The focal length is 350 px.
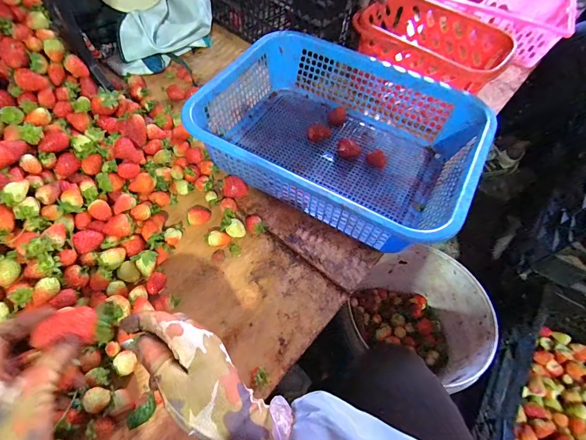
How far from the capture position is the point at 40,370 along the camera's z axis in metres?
0.246

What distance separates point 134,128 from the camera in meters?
0.486

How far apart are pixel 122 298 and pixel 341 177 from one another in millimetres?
354

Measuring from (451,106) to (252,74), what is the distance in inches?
12.59

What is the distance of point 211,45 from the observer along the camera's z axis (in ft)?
2.301

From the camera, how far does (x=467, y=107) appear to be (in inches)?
21.07

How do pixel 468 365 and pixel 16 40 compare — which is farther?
pixel 468 365

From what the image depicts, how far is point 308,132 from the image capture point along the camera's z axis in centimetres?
58.8

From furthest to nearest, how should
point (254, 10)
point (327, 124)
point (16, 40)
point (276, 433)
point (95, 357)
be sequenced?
point (254, 10), point (327, 124), point (16, 40), point (95, 357), point (276, 433)

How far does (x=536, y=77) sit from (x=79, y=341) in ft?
3.711

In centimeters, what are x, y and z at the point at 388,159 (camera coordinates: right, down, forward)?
(15.2, -10.0, 58.1)

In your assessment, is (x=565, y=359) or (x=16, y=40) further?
(x=565, y=359)

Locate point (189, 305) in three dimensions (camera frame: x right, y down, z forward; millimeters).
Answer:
(-132, 108, 426)

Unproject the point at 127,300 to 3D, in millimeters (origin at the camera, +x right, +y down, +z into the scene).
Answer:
(-200, 96, 400)

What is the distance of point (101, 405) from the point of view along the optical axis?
0.338 m

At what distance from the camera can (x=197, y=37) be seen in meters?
0.668

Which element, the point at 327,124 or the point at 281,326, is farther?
the point at 327,124

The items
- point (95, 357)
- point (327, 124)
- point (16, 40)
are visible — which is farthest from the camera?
point (327, 124)

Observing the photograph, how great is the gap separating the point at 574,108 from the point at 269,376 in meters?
0.947

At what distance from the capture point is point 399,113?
605 mm

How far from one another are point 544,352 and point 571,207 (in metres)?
0.288

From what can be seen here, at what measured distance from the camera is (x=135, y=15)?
2.076 feet

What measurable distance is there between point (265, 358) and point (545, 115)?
96.8 centimetres
